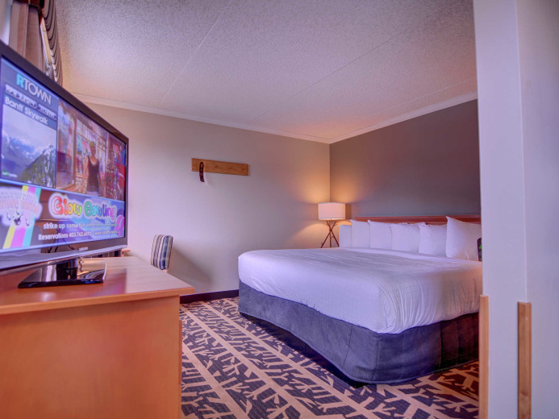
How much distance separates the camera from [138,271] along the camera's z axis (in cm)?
129

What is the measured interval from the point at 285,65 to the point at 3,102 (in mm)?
2665

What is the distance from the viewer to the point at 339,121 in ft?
15.6

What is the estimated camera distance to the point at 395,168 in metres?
4.67

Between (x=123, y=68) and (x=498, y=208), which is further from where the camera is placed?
(x=123, y=68)

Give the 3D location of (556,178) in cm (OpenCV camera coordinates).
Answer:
(129, -14, 154)

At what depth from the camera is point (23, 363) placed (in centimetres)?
74

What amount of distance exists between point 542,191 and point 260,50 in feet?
7.55

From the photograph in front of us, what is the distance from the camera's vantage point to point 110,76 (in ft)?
10.6

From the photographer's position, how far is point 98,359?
84cm

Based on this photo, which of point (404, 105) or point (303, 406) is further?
point (404, 105)

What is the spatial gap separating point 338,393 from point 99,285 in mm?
1675

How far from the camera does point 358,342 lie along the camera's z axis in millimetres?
2107

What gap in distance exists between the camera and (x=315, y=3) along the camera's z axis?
2196mm

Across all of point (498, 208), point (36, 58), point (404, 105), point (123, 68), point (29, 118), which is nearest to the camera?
point (29, 118)

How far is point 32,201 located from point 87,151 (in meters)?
0.37

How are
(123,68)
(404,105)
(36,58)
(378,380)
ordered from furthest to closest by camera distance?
(404,105) > (123,68) > (378,380) > (36,58)

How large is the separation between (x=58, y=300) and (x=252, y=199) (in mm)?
4197

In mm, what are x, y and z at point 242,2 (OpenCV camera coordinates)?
(-260, -1440, 2165)

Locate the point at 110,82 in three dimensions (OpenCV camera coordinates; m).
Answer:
(-1.85, -1.40, 3.35)

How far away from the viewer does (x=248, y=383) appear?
2118 millimetres

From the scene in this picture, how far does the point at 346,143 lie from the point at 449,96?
189 centimetres

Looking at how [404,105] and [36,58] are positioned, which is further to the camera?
[404,105]
